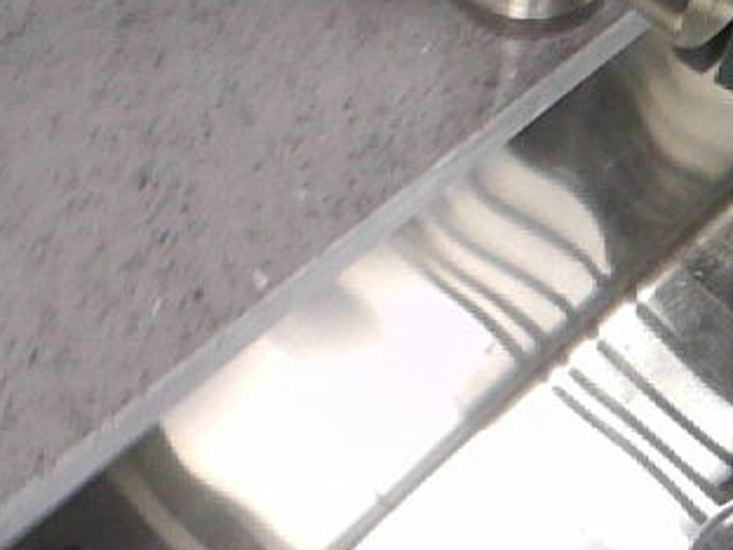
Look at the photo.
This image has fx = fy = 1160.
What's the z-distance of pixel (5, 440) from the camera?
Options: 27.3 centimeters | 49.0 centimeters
27.3 centimeters
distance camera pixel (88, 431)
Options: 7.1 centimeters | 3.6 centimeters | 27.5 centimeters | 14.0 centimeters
27.5 centimeters
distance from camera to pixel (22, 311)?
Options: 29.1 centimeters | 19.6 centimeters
29.1 centimeters
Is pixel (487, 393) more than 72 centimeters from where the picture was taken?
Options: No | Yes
No
